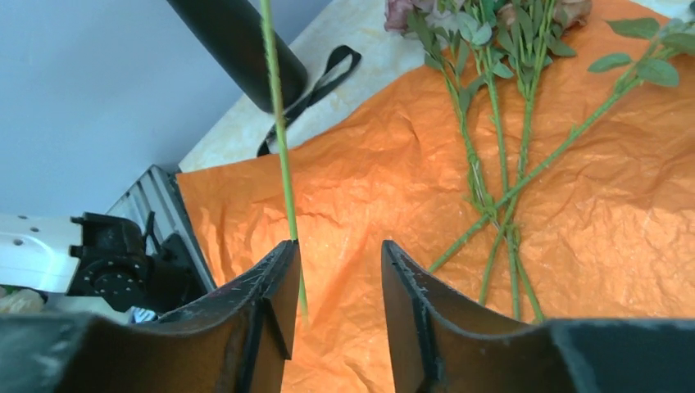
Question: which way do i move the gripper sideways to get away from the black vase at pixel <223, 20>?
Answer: right

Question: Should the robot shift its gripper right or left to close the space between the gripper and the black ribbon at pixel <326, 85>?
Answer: left

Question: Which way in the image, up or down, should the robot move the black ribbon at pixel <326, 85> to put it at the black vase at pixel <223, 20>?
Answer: up

